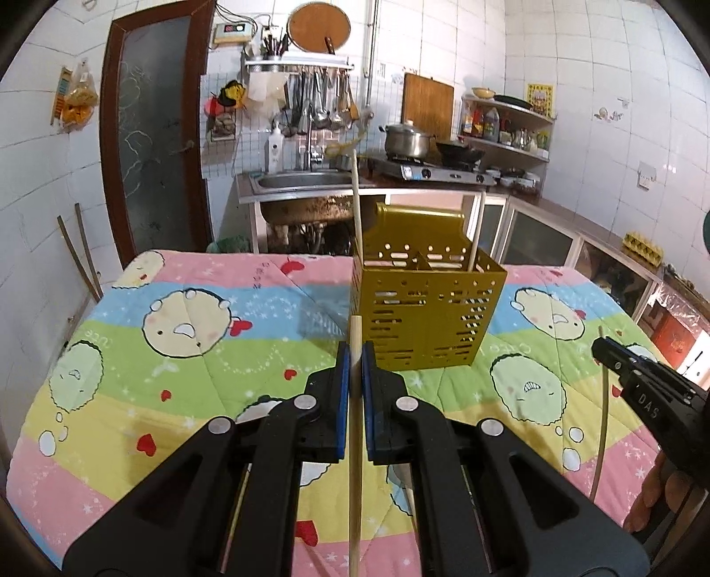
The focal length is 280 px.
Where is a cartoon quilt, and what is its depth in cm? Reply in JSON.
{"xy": [199, 337], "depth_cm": 30.2}
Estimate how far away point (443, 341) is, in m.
0.280
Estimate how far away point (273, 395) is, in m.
0.253
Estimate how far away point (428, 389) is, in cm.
27.1
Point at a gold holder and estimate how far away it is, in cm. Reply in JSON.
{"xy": [426, 310], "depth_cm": 25.5}
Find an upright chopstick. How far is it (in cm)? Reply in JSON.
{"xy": [355, 444], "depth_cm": 10.0}
